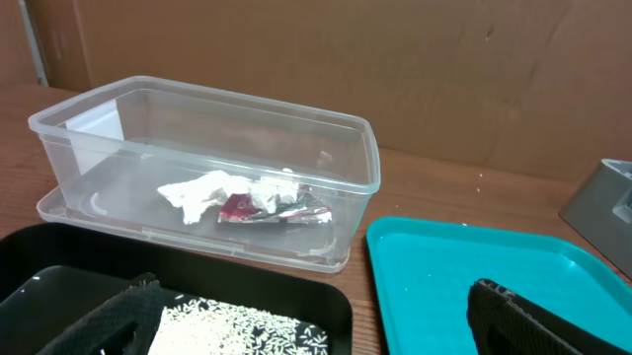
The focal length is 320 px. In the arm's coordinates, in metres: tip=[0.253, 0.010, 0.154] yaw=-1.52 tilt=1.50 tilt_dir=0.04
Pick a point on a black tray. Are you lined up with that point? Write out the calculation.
Black tray: at (84, 261)
Spot straight below the gripper: below the image
Error right in the image ≈ -0.171 m
Error up in the image ≈ 0.130 m
Image right, in the arm's axes = (cos(yaw), sin(yaw)) = (cos(-1.52), sin(-1.52)) = (0.051, -0.999)
Image up, in the arm's axes = (-sin(yaw), cos(yaw)) = (0.999, 0.051)
Move = error right × image right + error up × image up = -0.171 × (0.051, -0.999) + 0.130 × (0.999, 0.051) = (0.121, 0.177) m
Goal = tip + move = (0.253, 0.010) + (0.121, 0.177) = (0.374, 0.187) m
Distance to move = √(0.121² + 0.177²) = 0.214 m
Lined up (within 0.02 m)? 0.214 ≥ 0.02, so no
